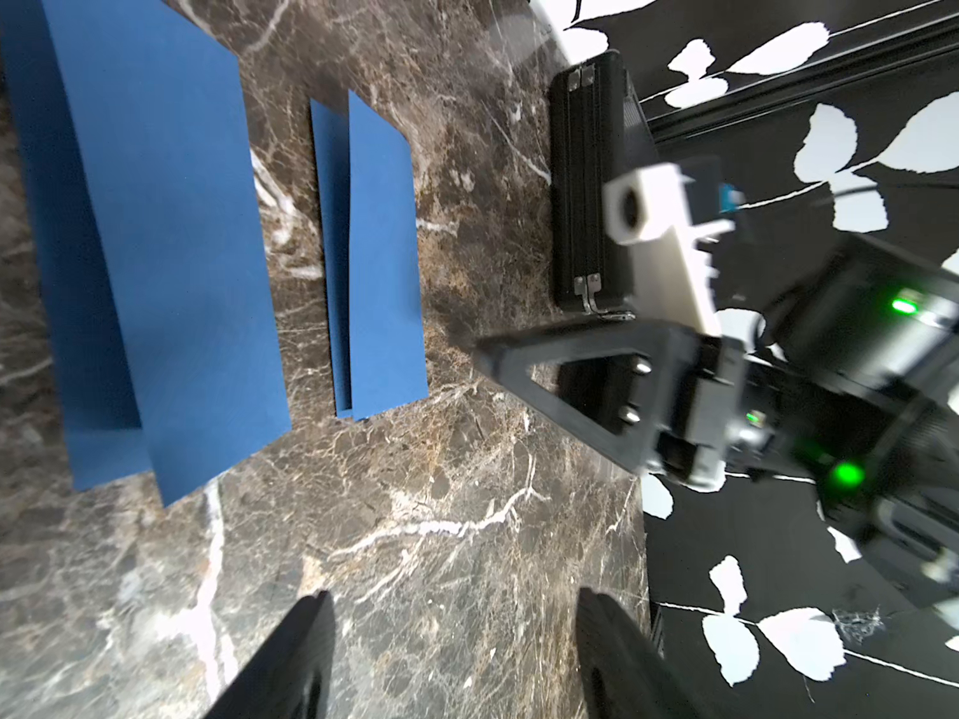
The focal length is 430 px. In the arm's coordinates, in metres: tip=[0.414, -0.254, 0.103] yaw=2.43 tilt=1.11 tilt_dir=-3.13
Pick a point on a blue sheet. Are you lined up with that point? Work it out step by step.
Blue sheet: pixel (136, 144)
Going straight down, the gripper lands at: (249, 559)
Gap right in the picture ~ -0.048 m
Gap up in the picture ~ 0.105 m
Picture right, in the arm's axes = (cos(yaw), sin(yaw)) = (cos(2.43), sin(2.43)) = (-0.757, 0.653)
Picture up, in the arm's axes = (-sin(yaw), cos(yaw)) = (-0.653, -0.757)
Move = gap right * picture right + gap up * picture up = -0.048 * (-0.757, 0.653) + 0.105 * (-0.653, -0.757) = (-0.032, -0.111) m
Target = tip + move = (0.414, -0.254) + (-0.032, -0.111) = (0.382, -0.365) m
Length of the move = sqrt((-0.032)**2 + (-0.111)**2) = 0.116 m
Lined up (within 0.02 m)? 0.116 >= 0.02, so no
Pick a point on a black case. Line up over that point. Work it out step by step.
Black case: pixel (603, 144)
Going straight down, the gripper lands at: (249, 559)
Gap right in the picture ~ 0.256 m
Gap up in the picture ~ 0.270 m
Picture right, in the arm's axes = (cos(yaw), sin(yaw)) = (cos(2.43), sin(2.43)) = (-0.757, 0.653)
Picture up, in the arm's axes = (-sin(yaw), cos(yaw)) = (-0.653, -0.757)
Move = gap right * picture right + gap up * picture up = 0.256 * (-0.757, 0.653) + 0.270 * (-0.653, -0.757) = (-0.370, -0.037) m
Target = tip + move = (0.414, -0.254) + (-0.370, -0.037) = (0.044, -0.291) m
Length of the move = sqrt((-0.370)**2 + (-0.037)**2) = 0.372 m
Lined up before the move (within 0.02 m)? 0.372 >= 0.02, so no
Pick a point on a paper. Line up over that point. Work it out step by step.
Paper: pixel (365, 173)
Going straight down, the gripper lands at: (249, 559)
Gap right in the picture ~ 0.030 m
Gap up in the picture ~ 0.140 m
Picture right, in the arm's axes = (cos(yaw), sin(yaw)) = (cos(2.43), sin(2.43)) = (-0.757, 0.653)
Picture up, in the arm's axes = (-sin(yaw), cos(yaw)) = (-0.653, -0.757)
Move = gap right * picture right + gap up * picture up = 0.030 * (-0.757, 0.653) + 0.140 * (-0.653, -0.757) = (-0.114, -0.086) m
Target = tip + move = (0.414, -0.254) + (-0.114, -0.086) = (0.300, -0.340) m
Length of the move = sqrt((-0.114)**2 + (-0.086)**2) = 0.143 m
Lined up before the move (within 0.02 m)? 0.143 >= 0.02, so no
